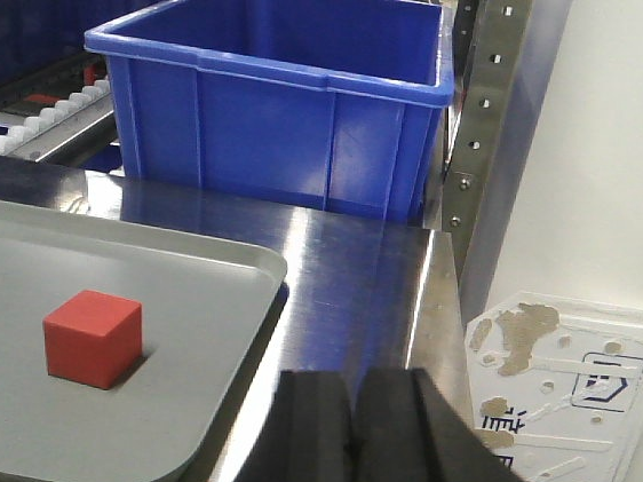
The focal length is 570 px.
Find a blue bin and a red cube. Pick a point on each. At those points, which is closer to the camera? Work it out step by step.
Blue bin: at (295, 102), depth: about 53.0 cm
Red cube: at (94, 331), depth: about 28.3 cm
Compare the depths: 28.3 < 53.0
Answer: red cube
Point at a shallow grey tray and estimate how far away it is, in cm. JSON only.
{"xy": [69, 440], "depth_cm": 27.1}
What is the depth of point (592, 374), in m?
0.844
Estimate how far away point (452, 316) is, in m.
0.417
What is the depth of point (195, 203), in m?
0.552
